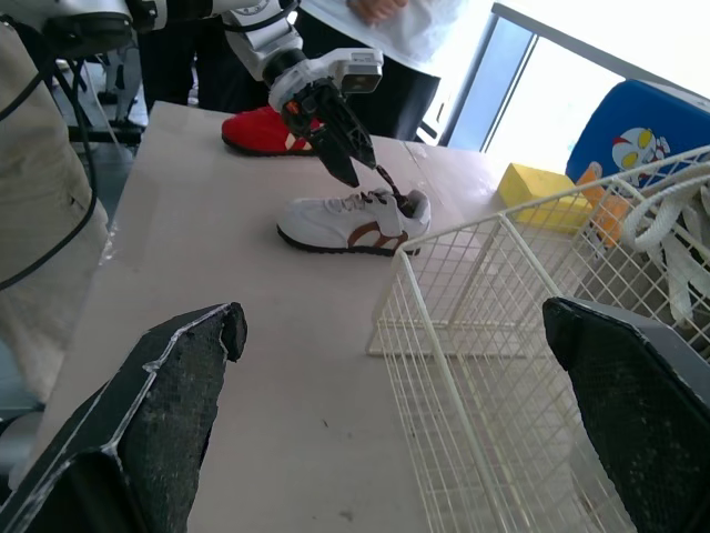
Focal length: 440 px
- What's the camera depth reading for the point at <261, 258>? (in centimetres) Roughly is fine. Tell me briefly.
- 43 centimetres.
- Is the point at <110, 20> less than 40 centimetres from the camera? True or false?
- True.
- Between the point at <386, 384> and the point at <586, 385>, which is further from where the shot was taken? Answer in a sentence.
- The point at <386, 384> is deeper.
